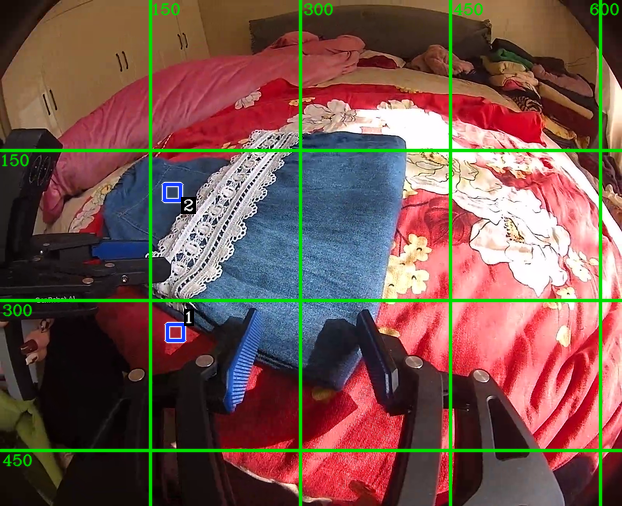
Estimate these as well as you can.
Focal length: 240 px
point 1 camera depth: 15.3 centimeters
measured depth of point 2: 23.8 centimeters
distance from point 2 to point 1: 16.7 centimeters
